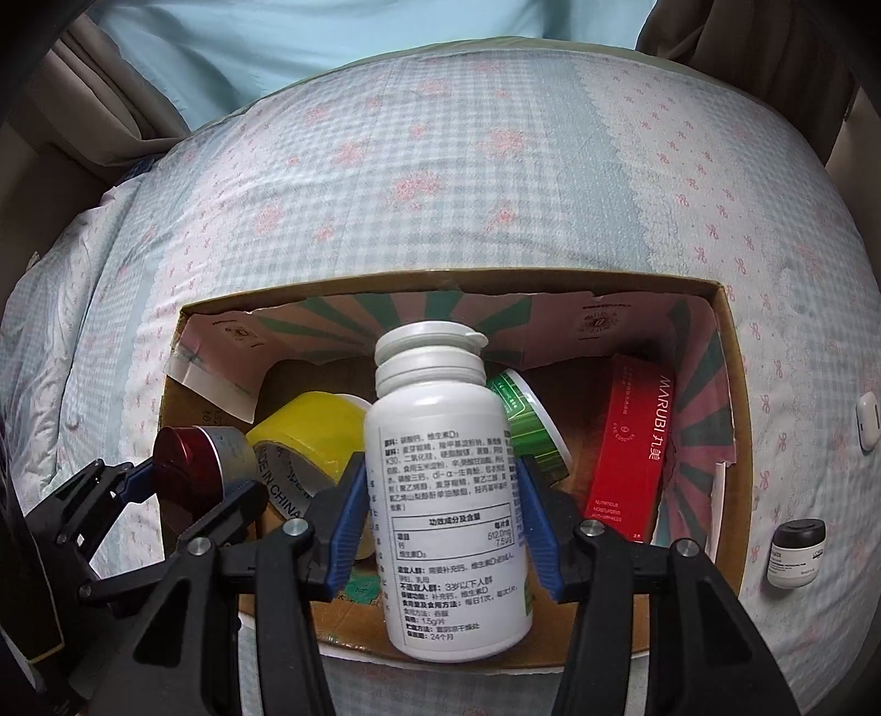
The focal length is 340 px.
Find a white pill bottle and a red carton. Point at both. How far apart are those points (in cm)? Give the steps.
White pill bottle: pixel (441, 478), depth: about 8.8 cm
Red carton: pixel (622, 493), depth: about 15.7 cm
Gap in the image plane: about 10.4 cm
Depth gap = 15.7 - 8.8 = 6.9 cm
Distance = sqrt(gap in the image plane^2 + depth gap^2) = sqrt(10.4^2 + 6.9^2) = 12.5 cm
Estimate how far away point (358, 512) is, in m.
0.09
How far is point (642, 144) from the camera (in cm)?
24.3
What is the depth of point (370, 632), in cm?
12.1
